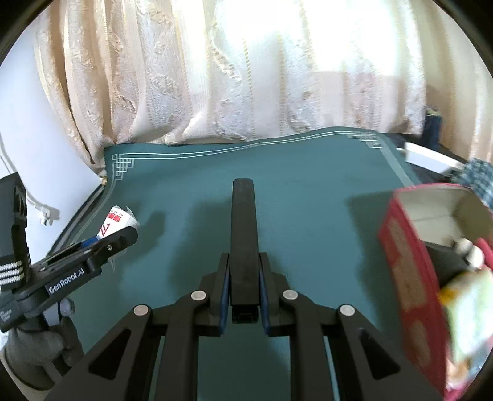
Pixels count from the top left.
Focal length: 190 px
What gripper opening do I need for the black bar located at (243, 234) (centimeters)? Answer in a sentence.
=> To fit around the black bar located at (243, 234), the fingers should spread 1.6 centimeters.
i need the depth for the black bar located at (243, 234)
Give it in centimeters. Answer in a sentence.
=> The black bar located at (243, 234) appears at a camera distance of 11.4 centimeters.
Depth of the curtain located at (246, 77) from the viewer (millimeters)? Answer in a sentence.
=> The camera sees the curtain located at (246, 77) at a depth of 308 millimeters.
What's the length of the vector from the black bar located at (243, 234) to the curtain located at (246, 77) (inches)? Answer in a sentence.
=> The curtain located at (246, 77) lies at a distance from the black bar located at (243, 234) of about 13.4 inches.
